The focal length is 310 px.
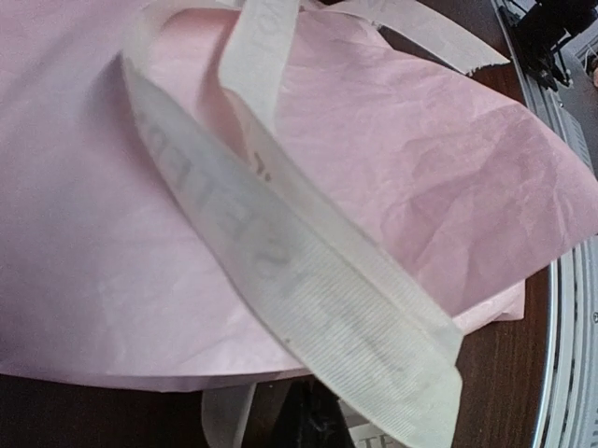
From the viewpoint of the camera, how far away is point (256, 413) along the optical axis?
0.410ft

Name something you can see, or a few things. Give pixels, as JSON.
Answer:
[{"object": "paper", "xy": [84, 233]}, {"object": "ribbon", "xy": [318, 299]}]

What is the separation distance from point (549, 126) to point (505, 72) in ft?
0.267

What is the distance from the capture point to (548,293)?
0.192m

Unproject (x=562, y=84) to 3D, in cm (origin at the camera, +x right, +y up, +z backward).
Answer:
(39.6, 23.1, -33.7)

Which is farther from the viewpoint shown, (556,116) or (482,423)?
(556,116)

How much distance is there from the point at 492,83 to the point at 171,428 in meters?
0.379

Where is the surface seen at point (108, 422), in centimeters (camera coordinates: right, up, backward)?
(-8.9, -8.5, -10.5)

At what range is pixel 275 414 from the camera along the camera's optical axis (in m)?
0.127

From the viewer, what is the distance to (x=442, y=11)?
29.3 centimetres

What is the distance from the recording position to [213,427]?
0.117 m

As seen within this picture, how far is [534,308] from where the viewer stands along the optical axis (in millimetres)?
184

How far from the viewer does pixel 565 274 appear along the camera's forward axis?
0.670 feet

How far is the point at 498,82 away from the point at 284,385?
1.121ft

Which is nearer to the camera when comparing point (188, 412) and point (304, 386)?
point (304, 386)

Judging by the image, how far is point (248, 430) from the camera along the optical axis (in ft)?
0.397

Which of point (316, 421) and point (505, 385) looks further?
point (505, 385)
